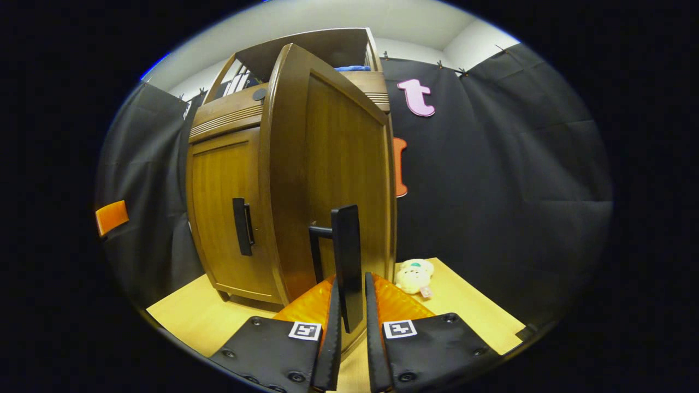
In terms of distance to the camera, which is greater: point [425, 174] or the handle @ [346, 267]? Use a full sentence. In this photo, of point [425, 174] and the handle @ [346, 267], the more distant one is point [425, 174].
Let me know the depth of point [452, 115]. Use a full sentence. Point [452, 115] is at a depth of 688mm.
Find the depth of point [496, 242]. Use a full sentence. The camera sees point [496, 242] at a depth of 639mm.
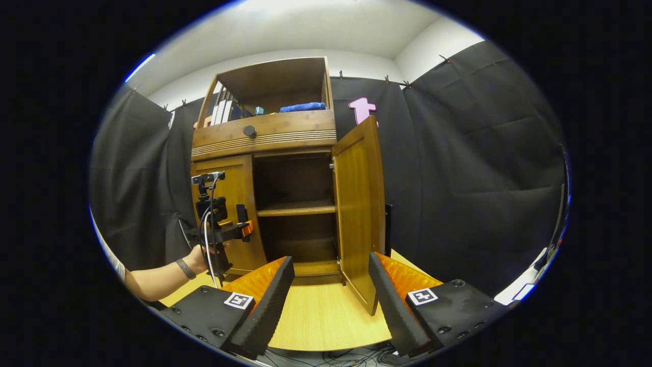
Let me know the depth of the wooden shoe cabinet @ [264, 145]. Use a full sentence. The wooden shoe cabinet @ [264, 145] is at a depth of 461mm.
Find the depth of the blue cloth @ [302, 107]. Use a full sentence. The camera sees the blue cloth @ [302, 107] at a depth of 509mm.
